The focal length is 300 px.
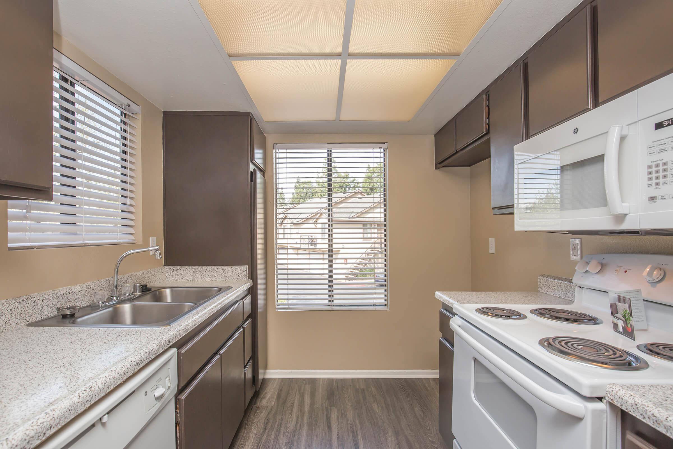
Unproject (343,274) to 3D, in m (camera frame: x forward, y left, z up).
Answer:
(2.72, -0.06, -0.46)

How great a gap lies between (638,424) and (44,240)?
2.13 meters

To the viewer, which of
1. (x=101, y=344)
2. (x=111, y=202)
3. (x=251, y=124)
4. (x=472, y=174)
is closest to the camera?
(x=101, y=344)

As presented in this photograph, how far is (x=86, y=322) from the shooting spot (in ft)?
4.28

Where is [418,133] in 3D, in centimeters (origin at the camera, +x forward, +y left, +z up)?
(277, -77, 85)

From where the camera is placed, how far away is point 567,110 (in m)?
1.22

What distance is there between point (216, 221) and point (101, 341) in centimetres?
127

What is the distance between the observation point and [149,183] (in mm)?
2031

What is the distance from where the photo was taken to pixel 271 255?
9.07 feet

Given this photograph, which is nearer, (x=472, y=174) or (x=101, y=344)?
(x=101, y=344)

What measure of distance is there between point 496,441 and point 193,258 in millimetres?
2059

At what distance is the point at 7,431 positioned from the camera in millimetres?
549

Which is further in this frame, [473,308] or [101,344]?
[473,308]

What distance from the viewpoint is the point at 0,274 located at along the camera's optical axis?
43.7 inches

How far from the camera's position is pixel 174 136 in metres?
2.18

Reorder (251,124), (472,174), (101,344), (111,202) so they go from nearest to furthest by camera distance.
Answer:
(101,344), (111,202), (251,124), (472,174)

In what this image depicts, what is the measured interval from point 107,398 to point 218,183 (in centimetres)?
163

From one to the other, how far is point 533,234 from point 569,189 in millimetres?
922

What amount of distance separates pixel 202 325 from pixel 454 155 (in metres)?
2.10

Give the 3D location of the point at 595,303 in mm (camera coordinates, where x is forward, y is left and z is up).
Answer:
(1347, -1178, -358)

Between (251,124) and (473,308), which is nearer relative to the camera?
(473,308)

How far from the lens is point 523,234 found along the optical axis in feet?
6.69

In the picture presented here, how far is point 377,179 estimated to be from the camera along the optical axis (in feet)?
9.14
